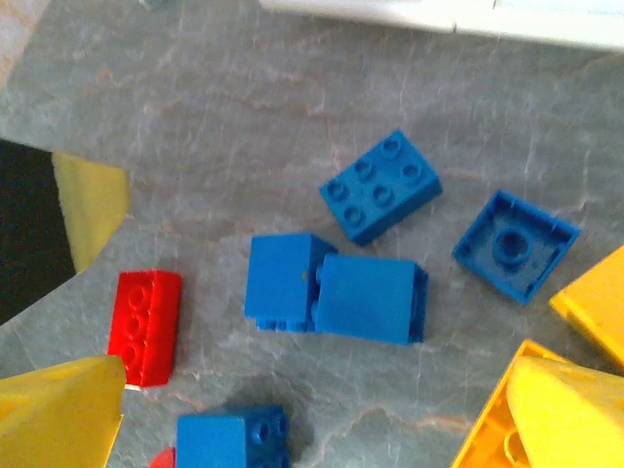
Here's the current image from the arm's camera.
Query: A bar sliding in from the left side of the image would reach which one last, the upturned blue brick at (516, 245) or the six-stud blue brick at (380, 186)?
Result: the upturned blue brick
Query: Which direction, left or right in the image, do you nudge the six-stud blue brick at (380, 186) to move it nearer the upturned blue brick at (516, 245)?
Result: right
